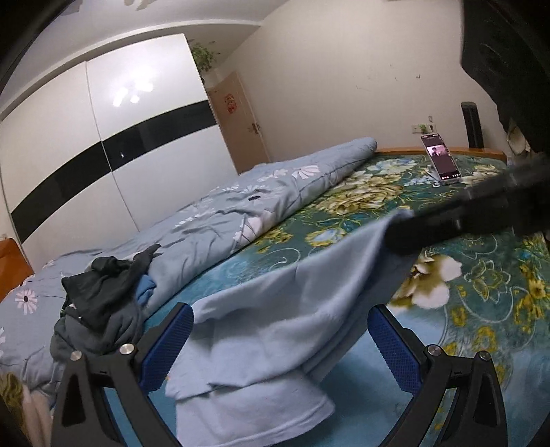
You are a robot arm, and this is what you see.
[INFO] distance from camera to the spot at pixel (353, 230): 15.9 inches
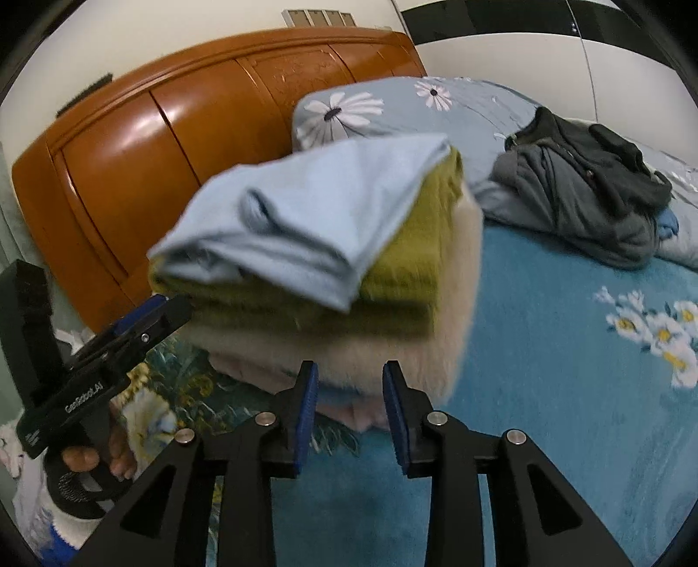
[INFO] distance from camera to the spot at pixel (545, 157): 10.5 inches
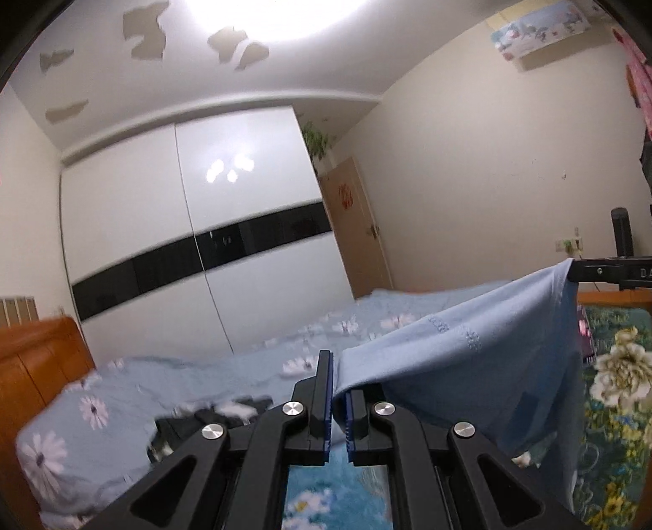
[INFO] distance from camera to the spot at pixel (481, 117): 63.9 inches
